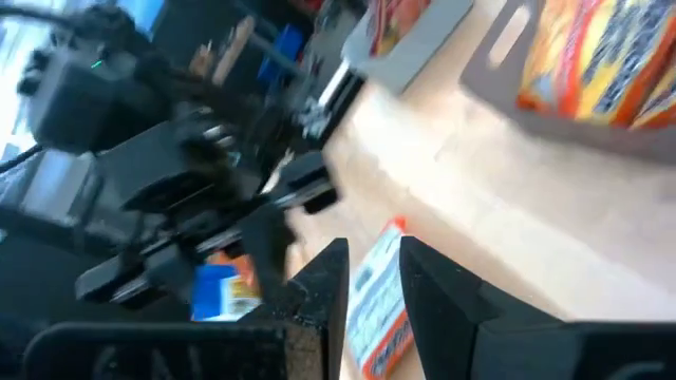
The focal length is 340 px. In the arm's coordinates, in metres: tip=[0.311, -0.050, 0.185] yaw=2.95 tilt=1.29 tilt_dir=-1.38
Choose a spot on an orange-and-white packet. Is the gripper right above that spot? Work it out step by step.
Orange-and-white packet: pixel (380, 301)
Going straight down, the gripper lands at: (626, 365)
Offset right in the image ~ -0.162 m
Offset up in the image ~ 0.089 m
Image right, in the arm's axes = (cos(yaw), sin(yaw)) = (cos(2.95), sin(2.95)) = (-0.982, 0.190)
Image up, in the arm's axes = (-sin(yaw), cos(yaw)) = (-0.190, -0.982)
Move = offset right * image right + offset up * image up = -0.162 * (-0.982, 0.190) + 0.089 * (-0.190, -0.982) = (0.142, -0.118) m
Goal = tip + move = (0.311, -0.050) + (0.142, -0.118) = (0.453, -0.168) m
Length of the move = sqrt(0.142**2 + (-0.118)**2) = 0.185 m
Lined up (within 0.02 m)? 0.185 >= 0.02, so no
